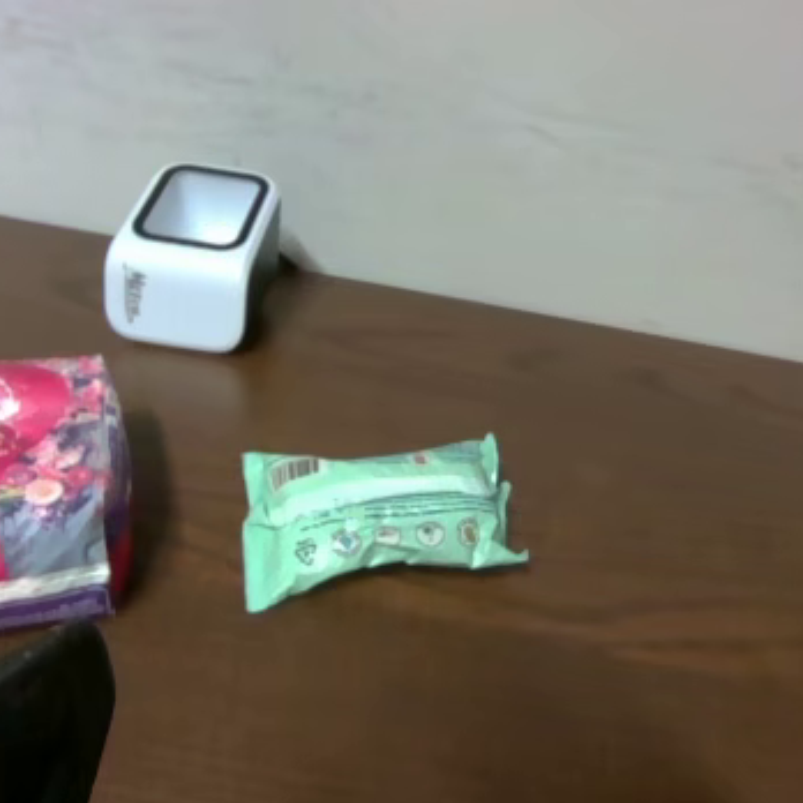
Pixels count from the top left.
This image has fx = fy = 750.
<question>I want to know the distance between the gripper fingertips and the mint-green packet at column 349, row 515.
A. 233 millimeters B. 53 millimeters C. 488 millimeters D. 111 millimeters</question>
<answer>A. 233 millimeters</answer>
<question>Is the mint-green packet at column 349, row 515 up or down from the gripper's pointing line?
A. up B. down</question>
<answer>B. down</answer>
